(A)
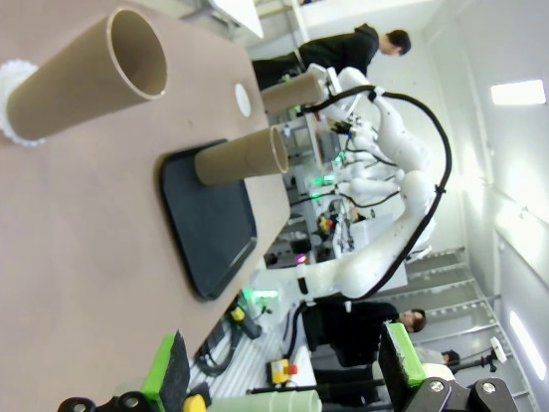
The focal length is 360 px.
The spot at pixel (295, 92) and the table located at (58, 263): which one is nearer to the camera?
The table located at (58, 263).
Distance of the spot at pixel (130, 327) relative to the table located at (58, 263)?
About 13.2 cm.
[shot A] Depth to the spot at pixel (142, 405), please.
About 8.9 cm.
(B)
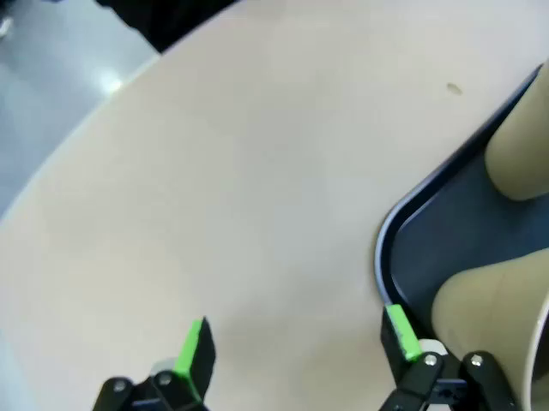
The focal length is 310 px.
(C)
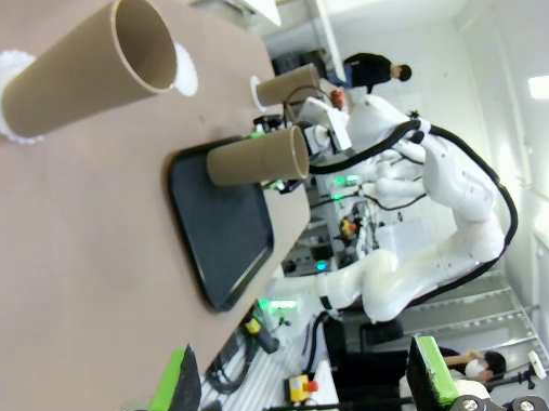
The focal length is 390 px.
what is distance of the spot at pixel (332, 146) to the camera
About 73.0 cm.
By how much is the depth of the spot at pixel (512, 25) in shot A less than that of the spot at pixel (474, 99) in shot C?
220.4 cm.
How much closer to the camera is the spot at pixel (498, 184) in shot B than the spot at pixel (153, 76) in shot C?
10.5 cm.
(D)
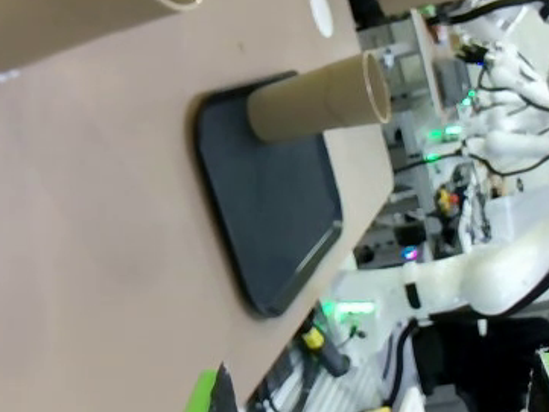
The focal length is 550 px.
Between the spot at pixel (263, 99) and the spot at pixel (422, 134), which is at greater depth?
The spot at pixel (422, 134).
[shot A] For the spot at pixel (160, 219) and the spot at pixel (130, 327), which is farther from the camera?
The spot at pixel (160, 219).
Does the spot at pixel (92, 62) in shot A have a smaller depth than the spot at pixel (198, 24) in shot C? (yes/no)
Yes.
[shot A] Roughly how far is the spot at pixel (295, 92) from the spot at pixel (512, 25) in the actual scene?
About 282.7 cm.
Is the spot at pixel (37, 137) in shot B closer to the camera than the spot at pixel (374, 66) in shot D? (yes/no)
No.
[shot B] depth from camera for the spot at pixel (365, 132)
About 24.8 cm.
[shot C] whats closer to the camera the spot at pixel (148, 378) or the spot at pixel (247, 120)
The spot at pixel (148, 378).
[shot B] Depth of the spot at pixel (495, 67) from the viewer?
About 23.5 cm.
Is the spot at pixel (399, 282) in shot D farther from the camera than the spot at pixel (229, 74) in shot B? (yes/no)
Yes.
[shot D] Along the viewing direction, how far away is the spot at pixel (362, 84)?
About 58.6 cm.
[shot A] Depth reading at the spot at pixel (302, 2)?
About 372.2 cm.
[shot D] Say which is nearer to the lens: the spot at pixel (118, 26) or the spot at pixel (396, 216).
The spot at pixel (118, 26).
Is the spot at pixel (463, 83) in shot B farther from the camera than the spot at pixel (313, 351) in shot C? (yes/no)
No.
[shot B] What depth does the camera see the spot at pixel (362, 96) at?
About 25.5 cm.
